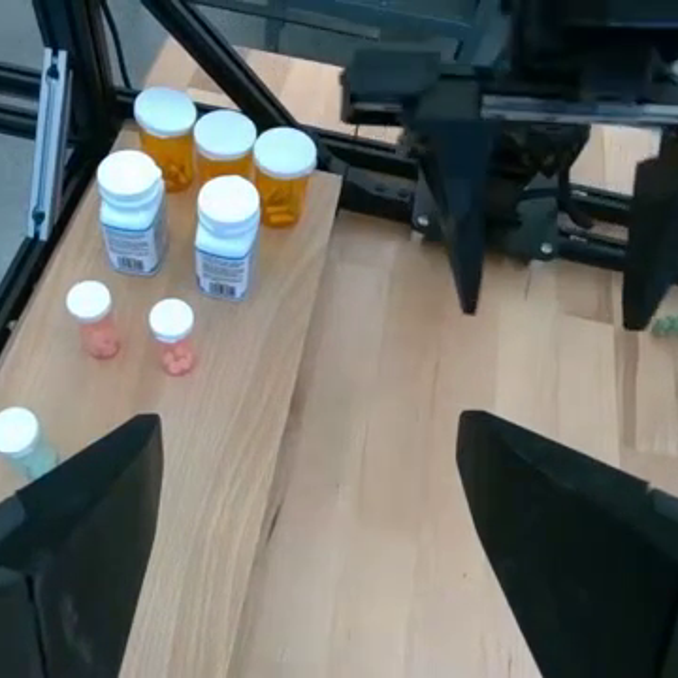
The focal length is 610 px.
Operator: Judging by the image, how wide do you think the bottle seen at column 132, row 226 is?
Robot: 1.6 in
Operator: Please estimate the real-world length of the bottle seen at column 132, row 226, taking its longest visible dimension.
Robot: I'd say 3.5 in.
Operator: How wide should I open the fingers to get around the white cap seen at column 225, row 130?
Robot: Somewhere near 1.7 in.
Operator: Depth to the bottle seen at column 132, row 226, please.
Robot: Looks like 15.9 in.
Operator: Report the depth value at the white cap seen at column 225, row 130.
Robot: It's about 17.4 in away.
